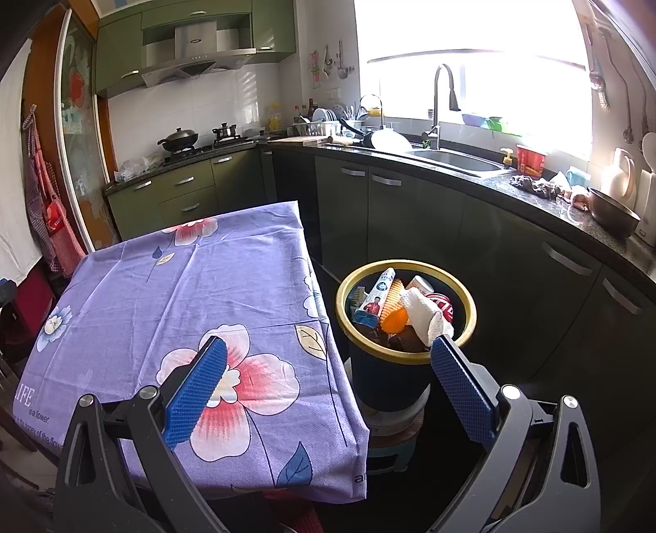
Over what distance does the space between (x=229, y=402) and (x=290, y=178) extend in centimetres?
143.1

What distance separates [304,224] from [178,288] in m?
1.223

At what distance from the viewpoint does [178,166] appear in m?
1.517

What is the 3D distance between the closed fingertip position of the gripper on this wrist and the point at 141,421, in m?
0.097

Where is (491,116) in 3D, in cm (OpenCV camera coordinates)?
(77.1, -72.2, 83.1)

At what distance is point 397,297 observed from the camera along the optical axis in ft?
1.314

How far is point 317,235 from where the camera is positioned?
4.714 ft

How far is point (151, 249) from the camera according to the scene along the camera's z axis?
499 mm

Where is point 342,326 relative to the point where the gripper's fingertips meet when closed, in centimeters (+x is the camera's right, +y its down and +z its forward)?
(2.2, 4.3, 22.5)

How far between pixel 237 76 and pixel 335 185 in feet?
5.917

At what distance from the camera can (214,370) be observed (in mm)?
96

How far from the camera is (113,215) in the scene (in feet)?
4.476

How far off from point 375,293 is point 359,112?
1449mm

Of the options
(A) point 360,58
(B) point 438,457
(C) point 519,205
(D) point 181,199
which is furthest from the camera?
(D) point 181,199

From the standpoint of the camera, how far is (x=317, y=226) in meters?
1.390

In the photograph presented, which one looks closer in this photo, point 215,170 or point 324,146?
point 324,146

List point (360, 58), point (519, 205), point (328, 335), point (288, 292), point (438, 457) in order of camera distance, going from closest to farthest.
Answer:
point (328, 335)
point (288, 292)
point (519, 205)
point (438, 457)
point (360, 58)

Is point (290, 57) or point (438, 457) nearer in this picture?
point (438, 457)

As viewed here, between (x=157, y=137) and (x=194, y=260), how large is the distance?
6.763 feet

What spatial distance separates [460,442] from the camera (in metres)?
0.672

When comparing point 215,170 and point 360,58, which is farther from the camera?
point 215,170

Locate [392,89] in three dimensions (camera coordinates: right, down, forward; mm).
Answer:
(423, -1158, 1277)

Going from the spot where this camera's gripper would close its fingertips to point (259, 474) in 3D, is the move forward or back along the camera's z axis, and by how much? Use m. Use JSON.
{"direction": "forward", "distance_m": 0.025}

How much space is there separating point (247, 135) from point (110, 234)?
4.780ft

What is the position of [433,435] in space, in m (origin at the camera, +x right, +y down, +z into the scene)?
(0.388, 0.597, 0.720)

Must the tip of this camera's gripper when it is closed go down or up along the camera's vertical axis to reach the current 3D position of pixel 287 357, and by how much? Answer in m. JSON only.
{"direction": "down", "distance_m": 0.057}

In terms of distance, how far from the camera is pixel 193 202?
5.574ft
